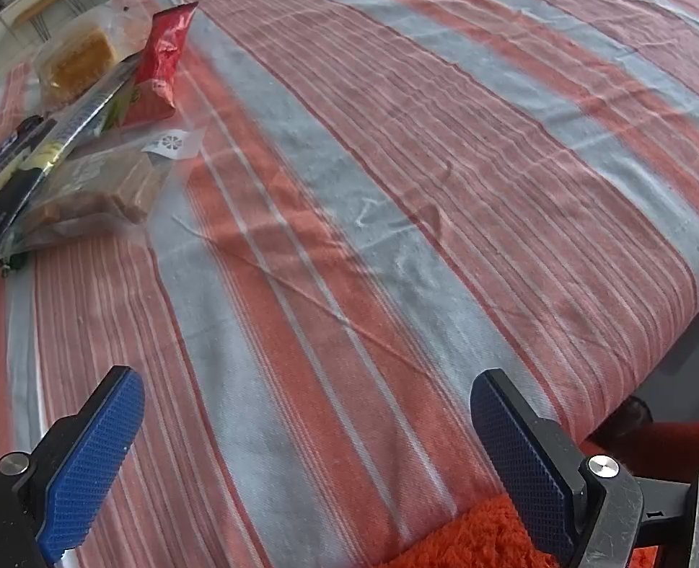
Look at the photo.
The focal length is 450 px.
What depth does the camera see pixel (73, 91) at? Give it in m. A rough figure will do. Approximately 0.32 meters.
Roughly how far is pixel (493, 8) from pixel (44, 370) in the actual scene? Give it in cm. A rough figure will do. Approximately 36 centimeters.
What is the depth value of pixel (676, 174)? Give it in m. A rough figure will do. Approximately 0.17 meters.
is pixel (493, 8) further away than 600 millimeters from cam No.
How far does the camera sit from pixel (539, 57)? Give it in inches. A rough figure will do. Approximately 9 inches.
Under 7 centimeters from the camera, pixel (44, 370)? No.
